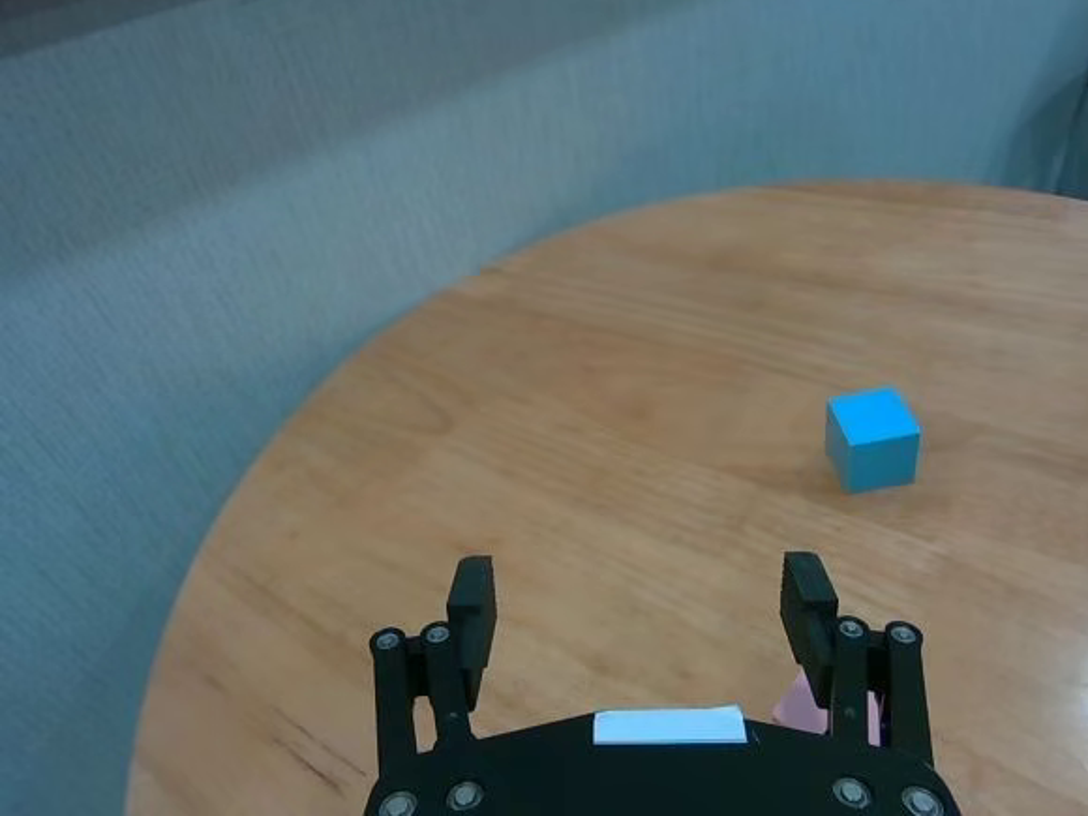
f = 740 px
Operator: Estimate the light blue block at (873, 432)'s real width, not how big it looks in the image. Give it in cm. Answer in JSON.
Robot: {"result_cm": 4.2}
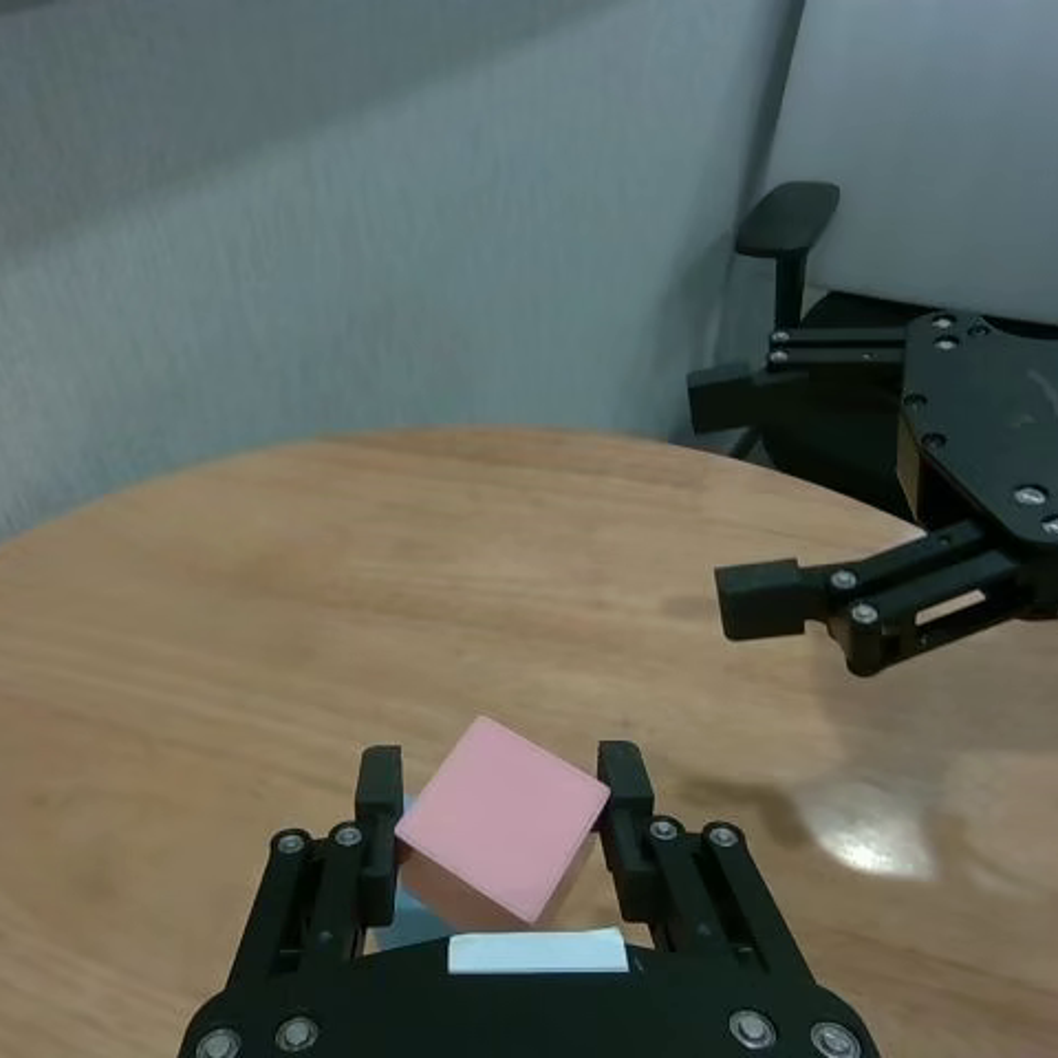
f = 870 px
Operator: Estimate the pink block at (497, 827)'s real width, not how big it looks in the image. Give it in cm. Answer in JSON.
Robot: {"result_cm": 3.0}
